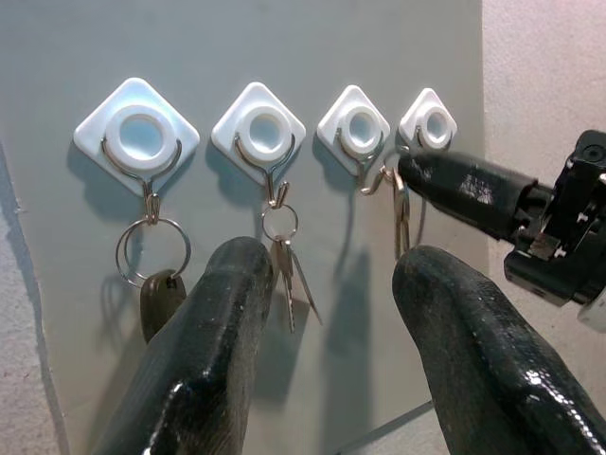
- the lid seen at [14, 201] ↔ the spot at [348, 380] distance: Not found.
